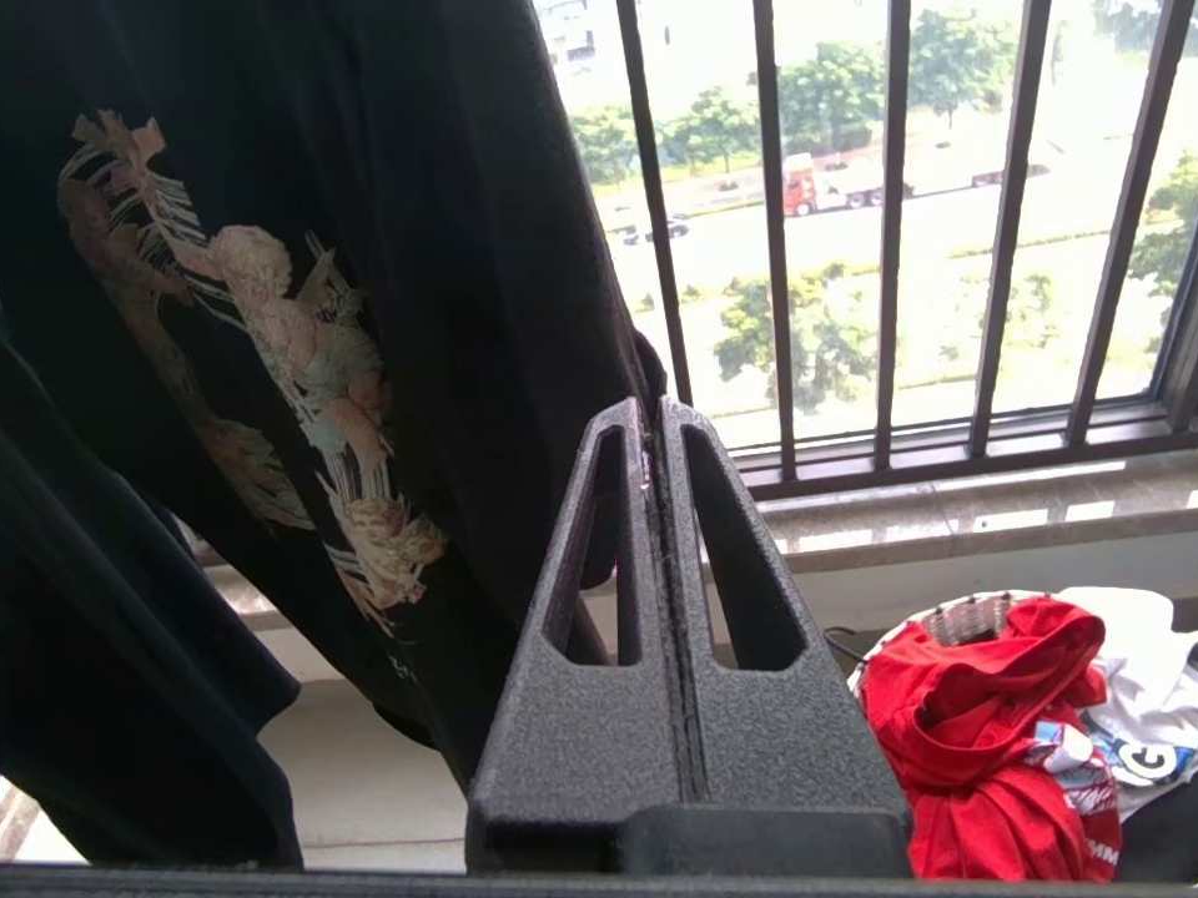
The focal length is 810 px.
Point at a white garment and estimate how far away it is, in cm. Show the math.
Location: (1153, 731)
Edge pixels: (1125, 589), (1168, 790)
Span in the image = √((1168 − 1125)² + (790 − 589)²) = 206 px
Actual span ≈ 20.9 cm
Depth = focal length × actual span / span in the image = 810 × 20.9 / 206 = 82.2 cm
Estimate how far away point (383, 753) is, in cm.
135.3
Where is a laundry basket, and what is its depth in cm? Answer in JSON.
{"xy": [970, 615], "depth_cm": 93.1}
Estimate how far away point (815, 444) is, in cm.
116.6
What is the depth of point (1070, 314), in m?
1.007
